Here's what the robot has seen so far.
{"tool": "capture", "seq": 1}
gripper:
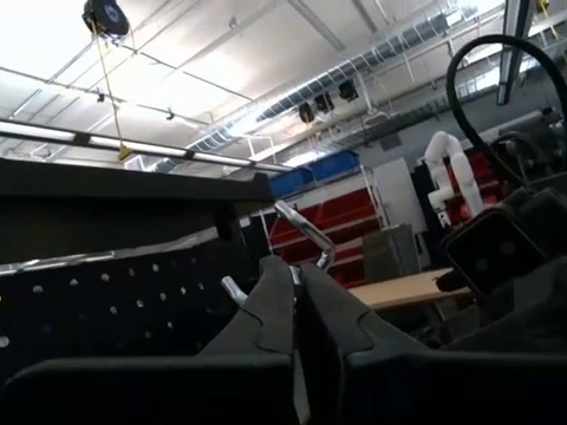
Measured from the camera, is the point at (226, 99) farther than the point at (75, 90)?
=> yes
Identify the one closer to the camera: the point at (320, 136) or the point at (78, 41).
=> the point at (78, 41)
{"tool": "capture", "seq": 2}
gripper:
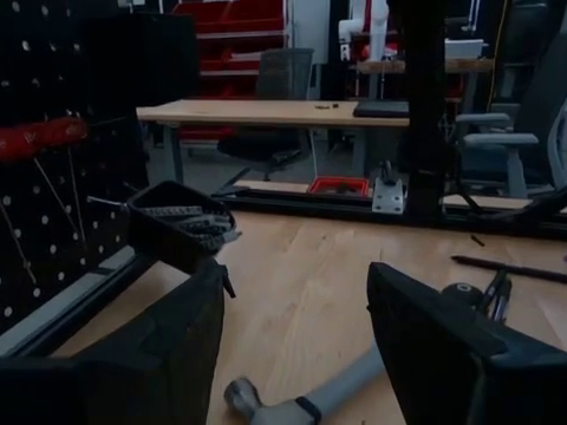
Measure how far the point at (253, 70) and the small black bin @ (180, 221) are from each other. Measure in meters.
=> 3.25 m
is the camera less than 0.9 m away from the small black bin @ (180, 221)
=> yes
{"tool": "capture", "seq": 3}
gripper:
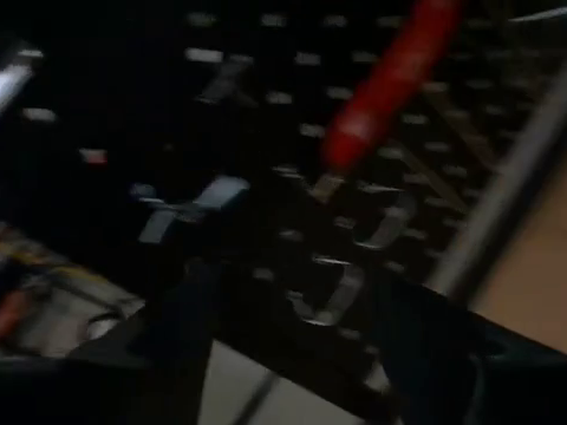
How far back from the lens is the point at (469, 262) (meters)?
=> 0.35 m
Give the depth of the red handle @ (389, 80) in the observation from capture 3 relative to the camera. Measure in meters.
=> 0.24 m
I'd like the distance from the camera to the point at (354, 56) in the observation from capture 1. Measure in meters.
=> 3.95 m
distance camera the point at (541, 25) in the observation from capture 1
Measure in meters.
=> 3.78 m
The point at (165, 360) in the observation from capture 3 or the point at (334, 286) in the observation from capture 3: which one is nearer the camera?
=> the point at (165, 360) in the observation from capture 3
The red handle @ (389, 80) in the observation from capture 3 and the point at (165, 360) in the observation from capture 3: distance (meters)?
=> 0.22 m
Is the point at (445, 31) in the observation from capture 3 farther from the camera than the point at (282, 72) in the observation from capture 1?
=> no
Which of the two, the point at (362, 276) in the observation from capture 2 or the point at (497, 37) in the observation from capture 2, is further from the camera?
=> the point at (497, 37) in the observation from capture 2
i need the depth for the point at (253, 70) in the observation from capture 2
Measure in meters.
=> 3.42 m
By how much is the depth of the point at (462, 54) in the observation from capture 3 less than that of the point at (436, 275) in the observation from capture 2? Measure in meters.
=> 0.20 m
